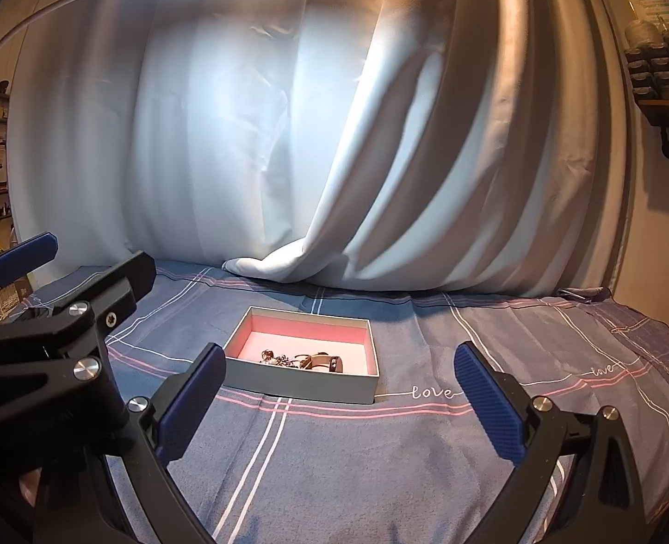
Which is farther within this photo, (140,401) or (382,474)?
(382,474)

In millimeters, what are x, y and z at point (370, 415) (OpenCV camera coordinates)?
(42, 173, 311)

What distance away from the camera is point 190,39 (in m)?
0.372

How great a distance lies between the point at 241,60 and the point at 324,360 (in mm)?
584

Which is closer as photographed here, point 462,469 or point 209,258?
point 462,469

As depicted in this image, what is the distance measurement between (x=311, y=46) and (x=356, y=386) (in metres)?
0.564

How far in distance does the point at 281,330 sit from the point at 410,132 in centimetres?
39.5

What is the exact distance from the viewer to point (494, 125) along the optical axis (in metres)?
0.429

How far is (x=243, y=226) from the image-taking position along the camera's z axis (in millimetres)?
643

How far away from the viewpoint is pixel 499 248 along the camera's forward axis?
58.8 centimetres

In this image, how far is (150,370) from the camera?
1.048 ft

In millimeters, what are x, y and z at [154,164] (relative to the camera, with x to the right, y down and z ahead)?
(-413, -239, 523)

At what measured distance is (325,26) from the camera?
38.6 centimetres

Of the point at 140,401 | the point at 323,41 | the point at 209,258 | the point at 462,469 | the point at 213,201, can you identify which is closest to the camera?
the point at 140,401

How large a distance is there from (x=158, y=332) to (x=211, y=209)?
31.2cm

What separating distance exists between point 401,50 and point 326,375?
0.477 m

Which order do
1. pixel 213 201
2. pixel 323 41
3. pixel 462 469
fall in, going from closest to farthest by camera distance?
1. pixel 462 469
2. pixel 323 41
3. pixel 213 201

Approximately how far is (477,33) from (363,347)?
65.2 centimetres

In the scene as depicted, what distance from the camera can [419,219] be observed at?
534 mm

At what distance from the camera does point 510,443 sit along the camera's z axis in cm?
6.5

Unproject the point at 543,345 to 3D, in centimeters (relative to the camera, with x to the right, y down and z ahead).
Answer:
(40.9, 14.8, 43.6)

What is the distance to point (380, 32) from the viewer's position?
0.333 metres

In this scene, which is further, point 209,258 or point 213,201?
point 209,258
